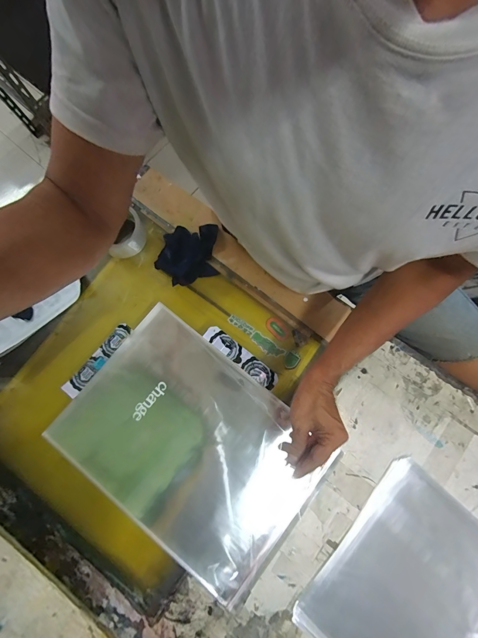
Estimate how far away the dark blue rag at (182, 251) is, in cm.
56.1
